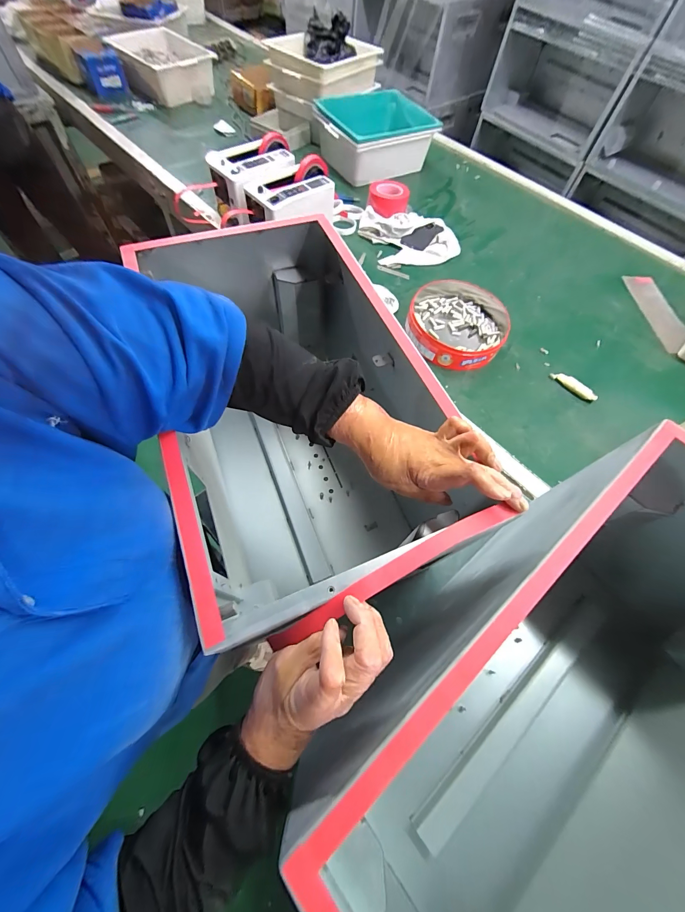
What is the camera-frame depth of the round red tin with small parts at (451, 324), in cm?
85.3
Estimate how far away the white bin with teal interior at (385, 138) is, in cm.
117.8
